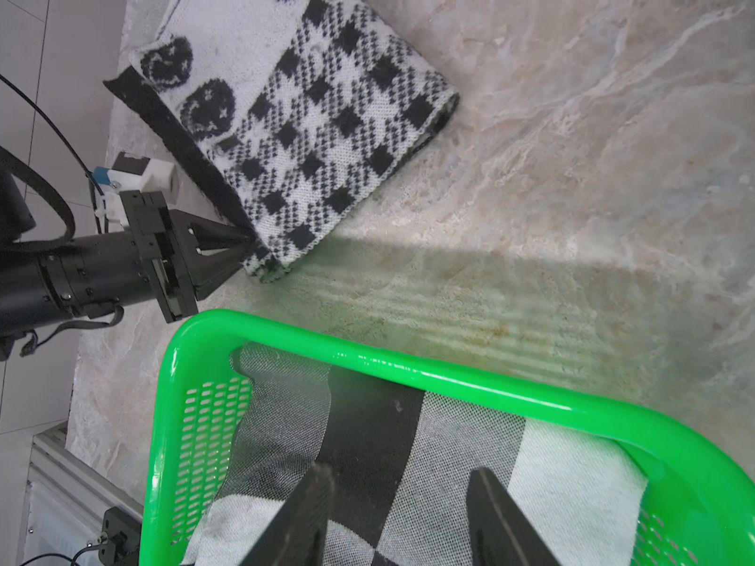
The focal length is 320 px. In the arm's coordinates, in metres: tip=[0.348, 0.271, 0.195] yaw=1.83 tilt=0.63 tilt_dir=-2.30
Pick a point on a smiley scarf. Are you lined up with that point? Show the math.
Smiley scarf: pixel (321, 132)
Spot straight below the gripper: (461, 399)
Offset right in the image ≈ -0.147 m
Offset up in the image ≈ 0.202 m
Image right, in the arm's axes = (cos(yaw), sin(yaw)) = (cos(1.83), sin(1.83)) = (-0.256, 0.967)
Image up, in the arm's axes = (-sin(yaw), cos(yaw)) = (-0.967, -0.256)
Move = offset right * image right + offset up * image up = -0.147 * (-0.256, 0.967) + 0.202 * (-0.967, -0.256) = (-0.158, -0.194) m
New position = tip + move = (0.348, 0.271) + (-0.158, -0.194) = (0.190, 0.077) m
Length of the move = sqrt((-0.158)^2 + (-0.194)^2) = 0.250 m
Lined up (within 0.02 m)? 0.250 >= 0.02, so no
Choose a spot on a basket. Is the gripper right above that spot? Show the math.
Basket: pixel (498, 388)
Spot straight below the gripper: (461, 399)
Offset right in the image ≈ 0.020 m
Offset up in the image ≈ 0.007 m
Image right, in the arm's axes = (cos(yaw), sin(yaw)) = (cos(1.83), sin(1.83)) = (-0.256, 0.967)
Image up, in the arm's axes = (-sin(yaw), cos(yaw)) = (-0.967, -0.256)
Move = offset right * image right + offset up * image up = 0.020 * (-0.256, 0.967) + 0.007 * (-0.967, -0.256) = (-0.012, 0.018) m
New position = tip + move = (0.348, 0.271) + (-0.012, 0.018) = (0.336, 0.289) m
Length of the move = sqrt((-0.012)^2 + 0.018^2) = 0.022 m
Lined up (within 0.02 m)? 0.022 >= 0.02, so no
